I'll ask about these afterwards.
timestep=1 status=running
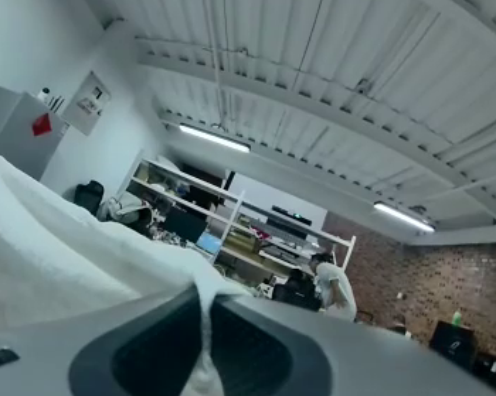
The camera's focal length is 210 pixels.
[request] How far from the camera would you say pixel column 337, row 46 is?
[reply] approx. 1.39 m
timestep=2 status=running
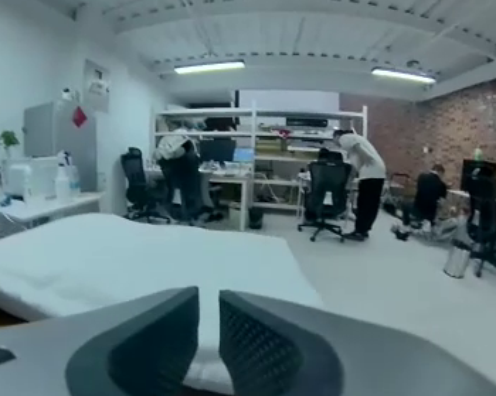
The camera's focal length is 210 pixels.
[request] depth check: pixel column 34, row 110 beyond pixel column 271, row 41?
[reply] nope
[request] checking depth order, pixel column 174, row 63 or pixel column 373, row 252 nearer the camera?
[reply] pixel column 373, row 252
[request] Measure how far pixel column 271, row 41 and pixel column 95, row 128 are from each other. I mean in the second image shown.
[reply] approx. 2.80 m
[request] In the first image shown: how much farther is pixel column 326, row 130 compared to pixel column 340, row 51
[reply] approx. 1.07 m
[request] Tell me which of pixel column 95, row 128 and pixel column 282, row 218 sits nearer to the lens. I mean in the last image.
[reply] pixel column 95, row 128
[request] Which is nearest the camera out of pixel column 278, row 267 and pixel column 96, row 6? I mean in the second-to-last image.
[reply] pixel column 96, row 6
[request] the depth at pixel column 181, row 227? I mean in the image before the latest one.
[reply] approx. 2.78 m
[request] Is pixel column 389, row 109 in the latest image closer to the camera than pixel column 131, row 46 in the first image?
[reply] nope
